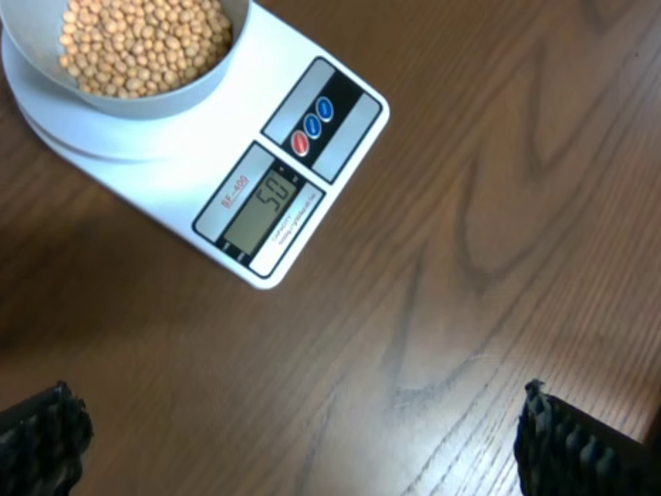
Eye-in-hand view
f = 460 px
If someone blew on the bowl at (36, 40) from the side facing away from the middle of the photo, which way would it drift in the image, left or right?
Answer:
right
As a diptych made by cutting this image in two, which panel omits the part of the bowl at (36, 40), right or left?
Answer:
right
